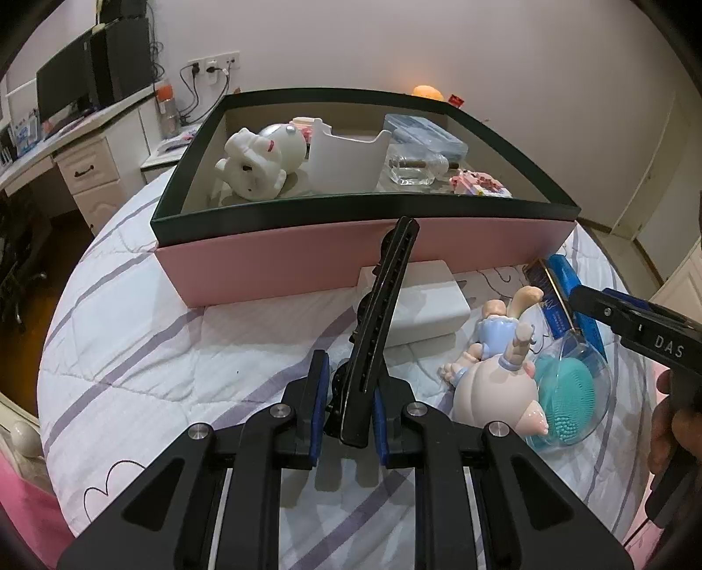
> Depth estimate for the spot at pixel column 184, row 417, please. (in centimeters)
approx. 9.5 centimeters
> I'm wondering how far the spot at pixel column 246, row 308 is from the spot at pixel column 542, row 306. (in centimeters)
approx. 19.4 centimeters
> Is the spot at pixel column 542, row 306 nearer to the camera than the spot at pixel column 304, row 518, or the other way round?
the spot at pixel column 304, row 518
